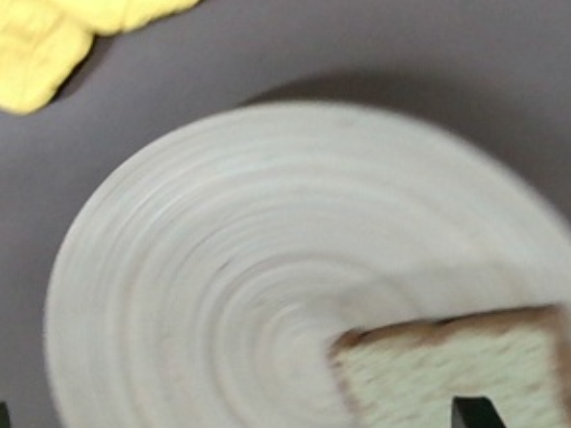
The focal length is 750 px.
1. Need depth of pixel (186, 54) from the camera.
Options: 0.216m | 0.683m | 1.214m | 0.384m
0.384m
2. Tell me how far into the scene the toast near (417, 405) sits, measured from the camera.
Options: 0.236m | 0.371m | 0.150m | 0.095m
0.371m
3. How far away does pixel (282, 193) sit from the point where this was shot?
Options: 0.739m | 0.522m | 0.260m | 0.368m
0.368m
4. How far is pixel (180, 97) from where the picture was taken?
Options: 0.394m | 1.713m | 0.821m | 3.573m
0.394m
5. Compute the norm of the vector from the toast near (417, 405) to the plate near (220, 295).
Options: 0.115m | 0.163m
0.115m
